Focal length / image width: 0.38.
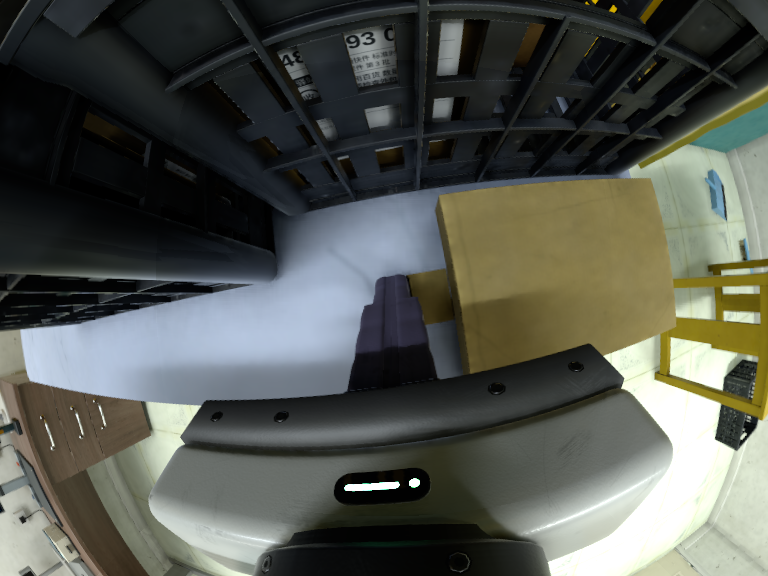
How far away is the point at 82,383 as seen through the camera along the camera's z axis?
252 millimetres

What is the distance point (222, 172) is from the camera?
12.2 cm

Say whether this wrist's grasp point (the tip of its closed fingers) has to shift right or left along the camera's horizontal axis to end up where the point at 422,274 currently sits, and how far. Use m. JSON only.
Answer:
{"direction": "right", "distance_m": 0.021}

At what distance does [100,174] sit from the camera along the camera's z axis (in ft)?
0.22

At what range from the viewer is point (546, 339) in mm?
168

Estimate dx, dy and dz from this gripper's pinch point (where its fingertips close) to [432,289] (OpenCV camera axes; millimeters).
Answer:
(28, -1, -1)

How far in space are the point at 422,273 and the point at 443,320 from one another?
0.122 ft

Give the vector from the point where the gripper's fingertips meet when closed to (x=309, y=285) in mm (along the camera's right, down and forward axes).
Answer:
(-64, -4, 10)

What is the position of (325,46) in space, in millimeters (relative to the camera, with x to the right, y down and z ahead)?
(-19, -78, 70)

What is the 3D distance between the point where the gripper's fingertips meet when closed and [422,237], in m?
0.04

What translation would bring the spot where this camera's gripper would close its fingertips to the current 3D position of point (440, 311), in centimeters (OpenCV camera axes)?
(3.4, 1.5, -0.1)

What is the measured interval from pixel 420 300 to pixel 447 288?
0.02 m

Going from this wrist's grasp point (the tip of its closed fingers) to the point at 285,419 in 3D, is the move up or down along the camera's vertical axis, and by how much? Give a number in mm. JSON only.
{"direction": "down", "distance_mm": 34}

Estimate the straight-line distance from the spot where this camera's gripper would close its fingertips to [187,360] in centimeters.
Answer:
20.8

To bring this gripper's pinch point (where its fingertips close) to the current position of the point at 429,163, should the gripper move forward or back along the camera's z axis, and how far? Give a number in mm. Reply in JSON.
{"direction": "back", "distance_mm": 26}

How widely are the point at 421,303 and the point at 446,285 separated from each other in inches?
0.89

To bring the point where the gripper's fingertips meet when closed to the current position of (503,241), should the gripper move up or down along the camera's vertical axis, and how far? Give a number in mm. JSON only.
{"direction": "up", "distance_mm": 32}

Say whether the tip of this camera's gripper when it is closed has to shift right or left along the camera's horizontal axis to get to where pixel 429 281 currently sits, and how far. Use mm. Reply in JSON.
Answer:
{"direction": "right", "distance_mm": 26}

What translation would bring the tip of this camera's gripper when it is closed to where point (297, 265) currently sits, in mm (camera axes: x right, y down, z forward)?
(-74, -20, 12)

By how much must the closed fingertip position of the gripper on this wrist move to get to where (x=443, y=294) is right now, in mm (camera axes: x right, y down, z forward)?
(36, 2, -1)
